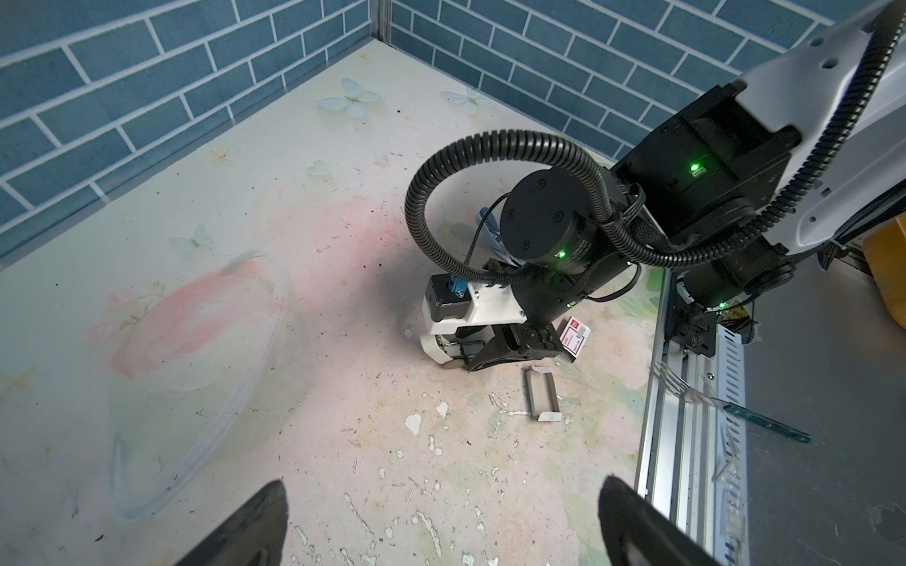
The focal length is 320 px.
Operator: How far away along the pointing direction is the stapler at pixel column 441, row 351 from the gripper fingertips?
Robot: 0.224 metres
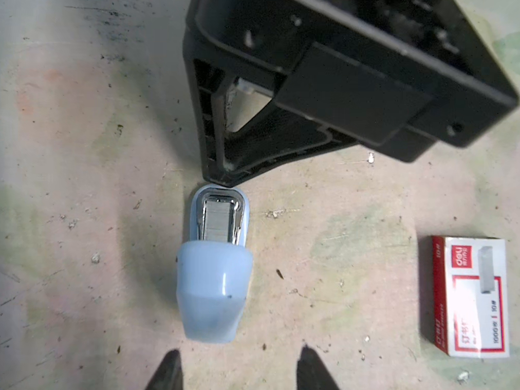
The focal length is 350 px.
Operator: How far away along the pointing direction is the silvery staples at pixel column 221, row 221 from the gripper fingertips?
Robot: 0.069 metres
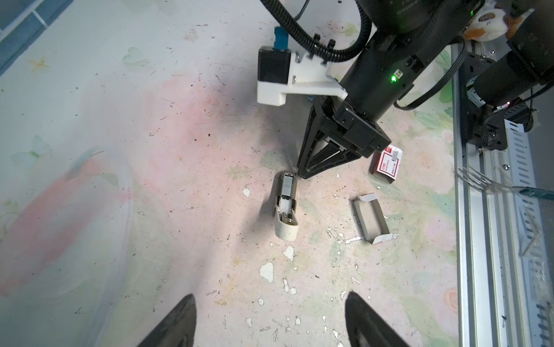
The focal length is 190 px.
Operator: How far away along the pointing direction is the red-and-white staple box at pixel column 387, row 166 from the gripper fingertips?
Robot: 0.206 metres
